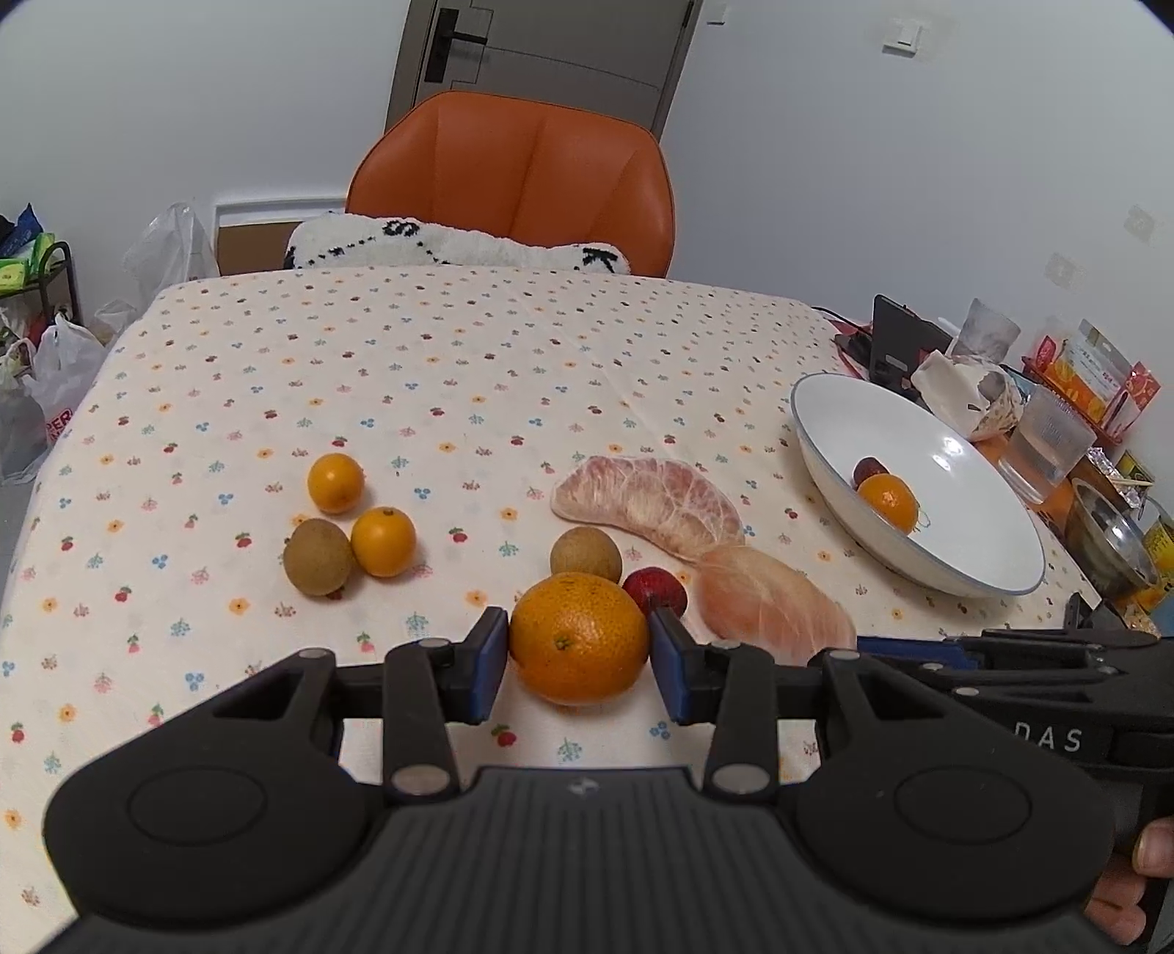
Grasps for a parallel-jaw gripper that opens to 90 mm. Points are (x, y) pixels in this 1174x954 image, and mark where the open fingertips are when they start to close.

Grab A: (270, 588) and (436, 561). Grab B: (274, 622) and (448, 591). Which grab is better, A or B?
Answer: A

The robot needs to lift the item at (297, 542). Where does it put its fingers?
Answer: [[238, 580], [464, 550]]

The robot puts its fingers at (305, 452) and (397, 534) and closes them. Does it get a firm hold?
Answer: No

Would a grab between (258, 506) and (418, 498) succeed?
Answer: Yes

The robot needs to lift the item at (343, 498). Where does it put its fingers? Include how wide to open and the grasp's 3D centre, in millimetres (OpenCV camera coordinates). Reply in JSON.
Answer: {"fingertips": [[285, 515], [386, 479]], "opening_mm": 48, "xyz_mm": [-102, 2, 212]}

